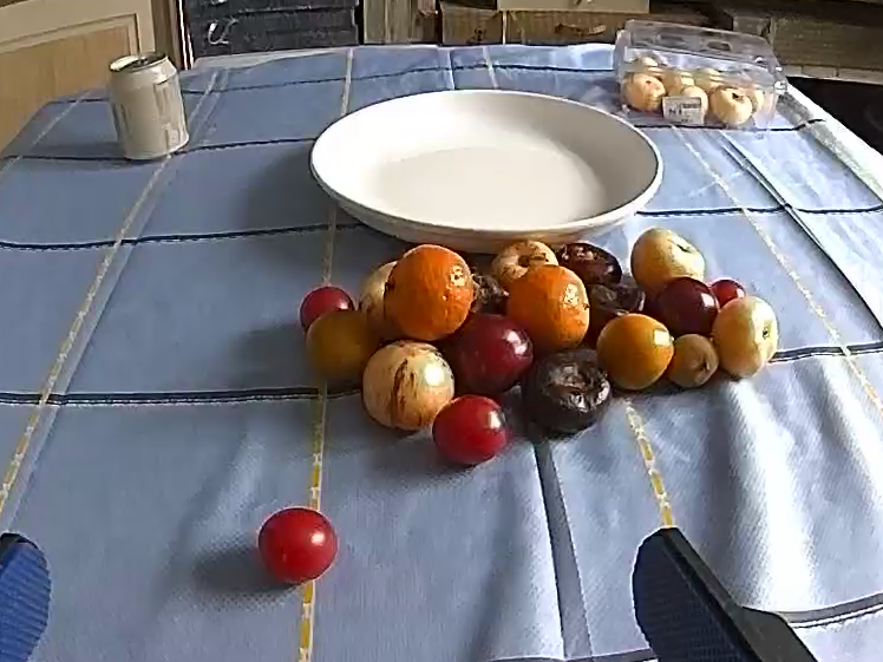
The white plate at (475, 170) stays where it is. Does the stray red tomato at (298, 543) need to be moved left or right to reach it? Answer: right
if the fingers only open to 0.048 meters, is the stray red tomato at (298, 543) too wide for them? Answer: No.
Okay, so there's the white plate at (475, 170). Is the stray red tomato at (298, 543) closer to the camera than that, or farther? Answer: closer
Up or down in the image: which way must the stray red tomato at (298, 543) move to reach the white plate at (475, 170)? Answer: up
